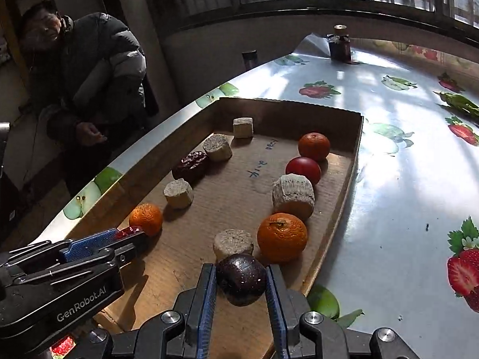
Which sits in front relative to the camera, the dark plum or the table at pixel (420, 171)? Answer: dark plum
How far do you reckon the table is from the pale chunk at pixel (233, 243) in centimeters? Digits only. Answer: 21.6
How broad is the dark plum in centimeters? Digits only. Answer: 2.4
